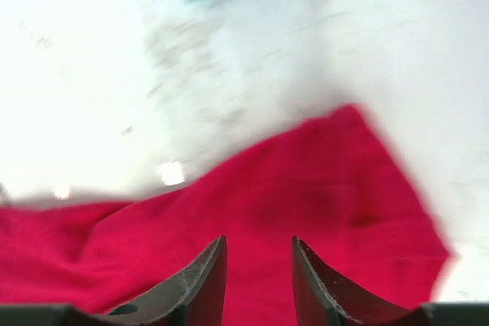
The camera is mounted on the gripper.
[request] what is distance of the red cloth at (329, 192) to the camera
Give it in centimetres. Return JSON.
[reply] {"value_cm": 17.5}
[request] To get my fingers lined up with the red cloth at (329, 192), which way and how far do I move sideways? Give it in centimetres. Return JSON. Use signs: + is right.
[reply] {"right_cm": 3.8}
